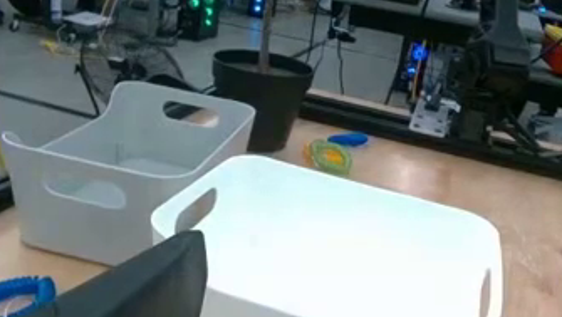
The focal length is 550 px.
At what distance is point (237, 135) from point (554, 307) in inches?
11.29

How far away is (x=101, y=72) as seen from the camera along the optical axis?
2729 millimetres

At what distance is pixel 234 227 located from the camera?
0.40 metres

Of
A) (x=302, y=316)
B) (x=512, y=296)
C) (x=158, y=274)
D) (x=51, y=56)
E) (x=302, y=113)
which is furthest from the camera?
(x=51, y=56)

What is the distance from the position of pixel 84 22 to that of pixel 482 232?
11.813ft

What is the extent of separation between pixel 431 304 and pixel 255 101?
298 mm

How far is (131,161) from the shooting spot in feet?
1.78

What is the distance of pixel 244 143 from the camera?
49.8cm

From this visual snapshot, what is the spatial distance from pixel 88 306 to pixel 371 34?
1225mm

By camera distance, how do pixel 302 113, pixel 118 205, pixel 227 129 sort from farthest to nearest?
pixel 302 113
pixel 227 129
pixel 118 205

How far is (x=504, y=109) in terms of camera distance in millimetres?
713

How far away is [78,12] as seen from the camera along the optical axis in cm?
367.4

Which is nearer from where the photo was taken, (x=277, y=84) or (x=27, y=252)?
(x=27, y=252)

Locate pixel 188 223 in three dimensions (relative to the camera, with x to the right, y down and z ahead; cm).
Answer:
(-5.5, 4.0, 33.6)

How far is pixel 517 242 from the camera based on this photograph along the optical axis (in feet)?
1.64

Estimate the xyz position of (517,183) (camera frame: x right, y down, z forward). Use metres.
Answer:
(0.290, 0.031, 0.643)

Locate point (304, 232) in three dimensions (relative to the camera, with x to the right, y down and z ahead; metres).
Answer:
(0.017, 0.052, 0.384)

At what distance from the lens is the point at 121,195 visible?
1.193 feet

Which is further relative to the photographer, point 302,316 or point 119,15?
point 119,15

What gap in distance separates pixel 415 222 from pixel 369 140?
1.218 ft

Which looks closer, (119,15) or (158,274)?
(158,274)

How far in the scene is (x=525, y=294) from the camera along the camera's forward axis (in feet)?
1.38

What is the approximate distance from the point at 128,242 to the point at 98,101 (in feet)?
8.32
